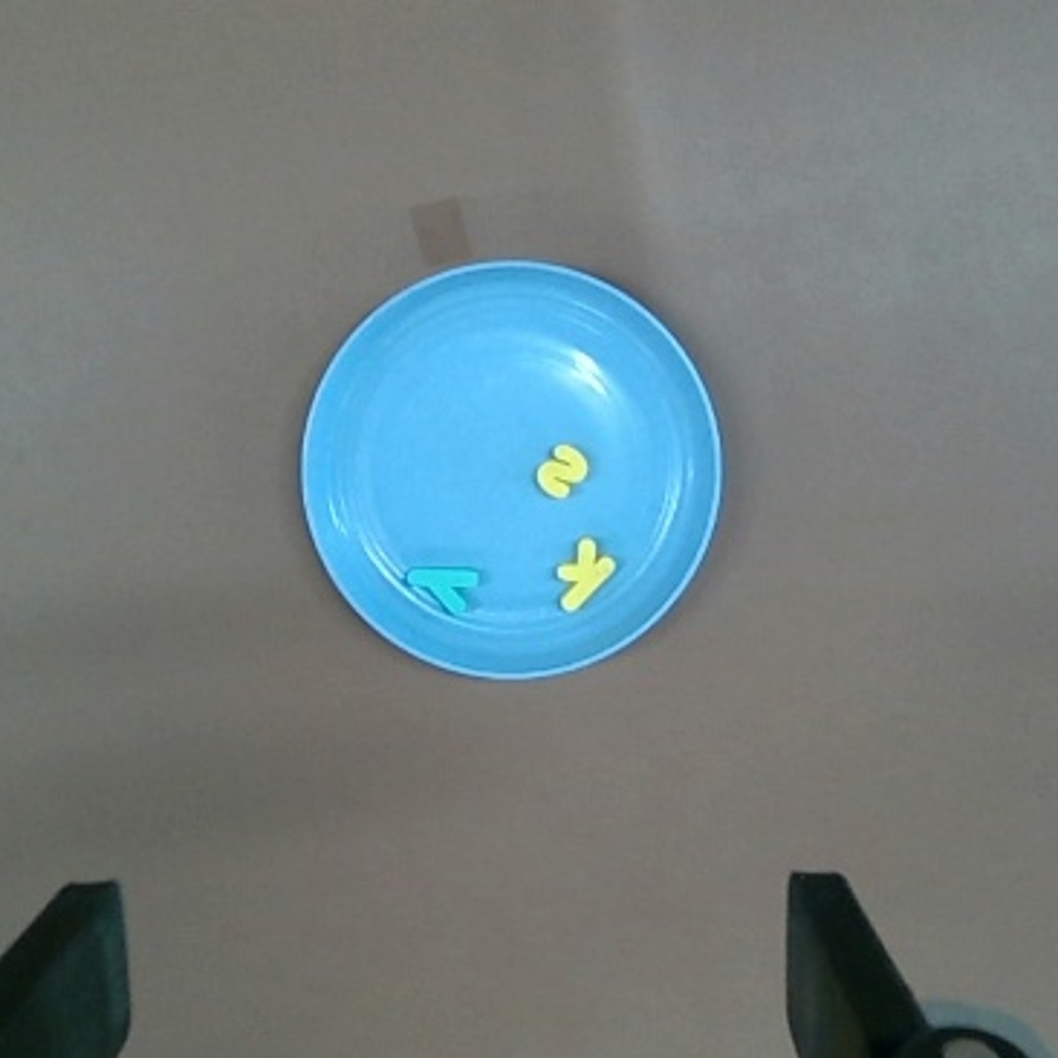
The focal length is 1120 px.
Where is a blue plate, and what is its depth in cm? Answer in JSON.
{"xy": [495, 362], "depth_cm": 54.0}
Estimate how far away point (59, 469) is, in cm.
55.0
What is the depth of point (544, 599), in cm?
55.0
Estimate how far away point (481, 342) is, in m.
0.539
